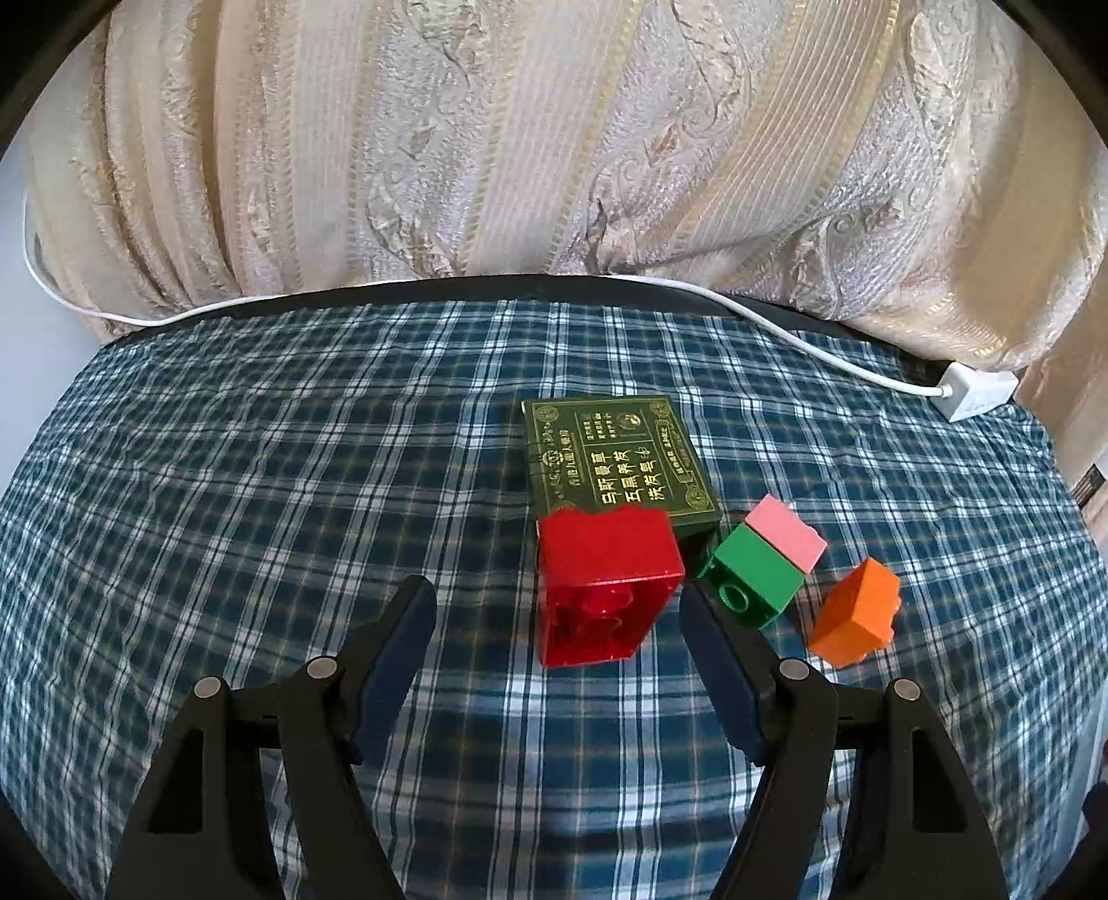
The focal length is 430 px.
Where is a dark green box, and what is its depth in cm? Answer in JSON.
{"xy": [617, 457], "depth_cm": 15.7}
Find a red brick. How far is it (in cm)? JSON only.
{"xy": [604, 586], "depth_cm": 9.1}
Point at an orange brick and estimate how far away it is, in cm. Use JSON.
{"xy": [859, 613], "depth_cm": 11.5}
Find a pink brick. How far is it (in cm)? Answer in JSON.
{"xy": [790, 530], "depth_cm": 13.9}
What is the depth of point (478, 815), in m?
0.10
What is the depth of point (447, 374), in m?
0.24
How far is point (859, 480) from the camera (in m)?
0.20
